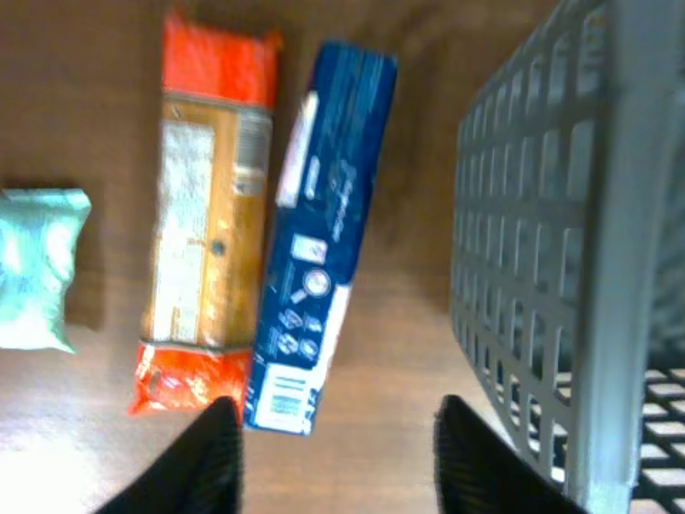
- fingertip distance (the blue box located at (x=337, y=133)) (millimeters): 239
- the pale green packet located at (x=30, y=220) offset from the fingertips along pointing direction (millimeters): 239
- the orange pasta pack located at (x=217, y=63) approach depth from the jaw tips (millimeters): 278
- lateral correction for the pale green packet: left
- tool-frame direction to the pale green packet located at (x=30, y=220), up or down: down
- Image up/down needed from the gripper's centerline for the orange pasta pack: up
